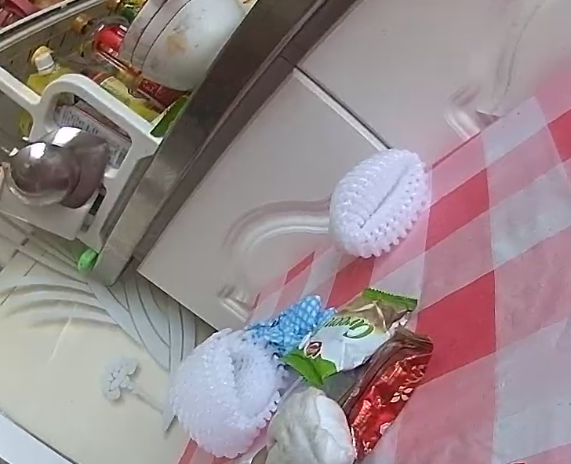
deeper object, the spot at column 559, row 316 vs the spot at column 70, row 414	spot at column 70, row 414
d(the spot at column 371, row 266, the spot at column 361, row 139) (millimetres)	126
the spot at column 198, row 293 observed depth (millimetres)	658
